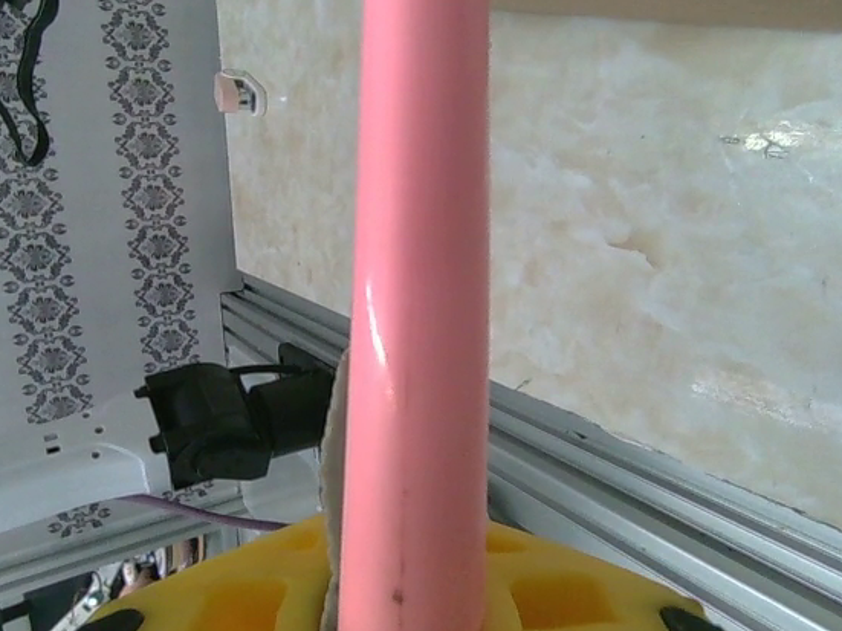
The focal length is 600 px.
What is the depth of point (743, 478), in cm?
22.2
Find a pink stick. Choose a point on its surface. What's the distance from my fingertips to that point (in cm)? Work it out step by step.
Where the fingertips would meet: at (392, 545), depth ~ 9.3 cm
Pink stick: at (413, 556), depth ~ 5.4 cm
Ahead = object depth - fingertip depth = 5.4 - 9.3 = -3.9 cm
Right of the fingertips ~ 0.2 cm
Down from the fingertips ~ -1.4 cm
Distance = sqrt(ahead**2 + right**2 + down**2) = sqrt((-3.9)**2 + 0.2**2 + (-1.4)**2) = 4.1 cm
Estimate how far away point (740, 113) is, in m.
0.204
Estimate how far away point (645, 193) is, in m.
0.239
